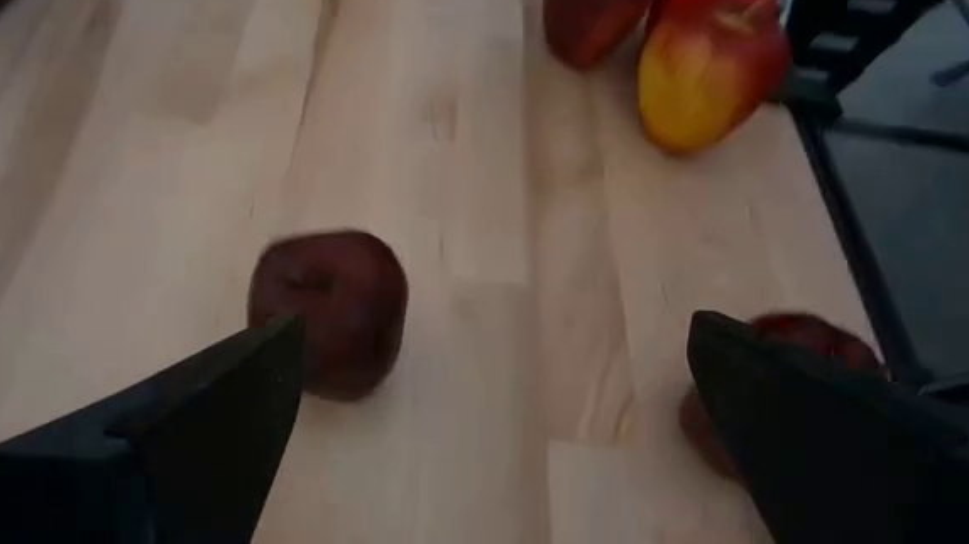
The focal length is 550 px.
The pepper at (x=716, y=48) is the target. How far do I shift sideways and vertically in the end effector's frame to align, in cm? right 12.5, up 5.5
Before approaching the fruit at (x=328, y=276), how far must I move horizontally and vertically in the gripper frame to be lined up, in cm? left 5.7, down 2.3
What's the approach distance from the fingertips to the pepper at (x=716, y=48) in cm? 21.0
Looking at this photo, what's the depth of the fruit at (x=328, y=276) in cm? 19.8
